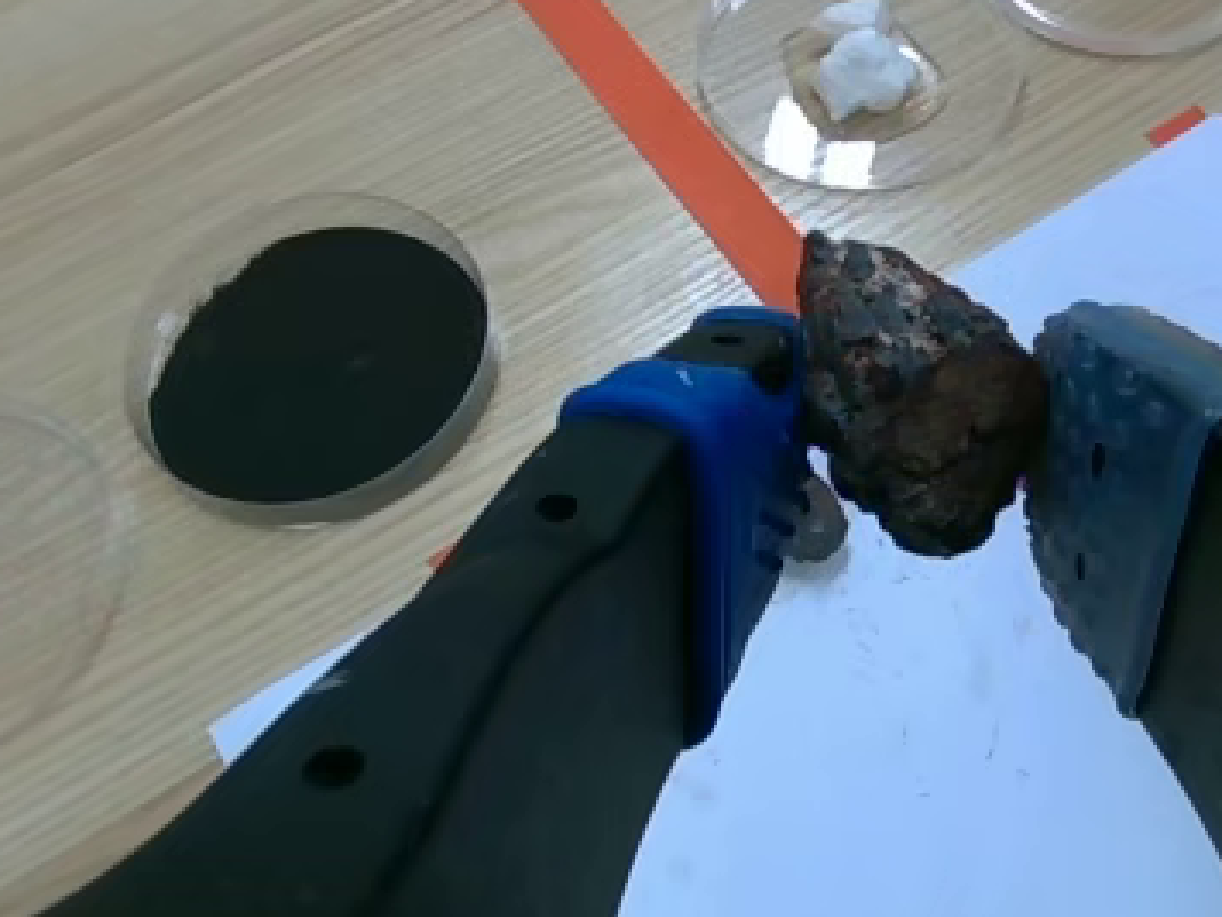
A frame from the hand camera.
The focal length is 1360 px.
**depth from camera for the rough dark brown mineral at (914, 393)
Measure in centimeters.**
13.5 cm

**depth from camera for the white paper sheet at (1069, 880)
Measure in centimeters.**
27.0 cm

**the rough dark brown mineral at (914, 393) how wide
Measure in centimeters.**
2.6 cm

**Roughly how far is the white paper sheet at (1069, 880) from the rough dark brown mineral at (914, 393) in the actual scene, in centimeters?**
17.2 cm

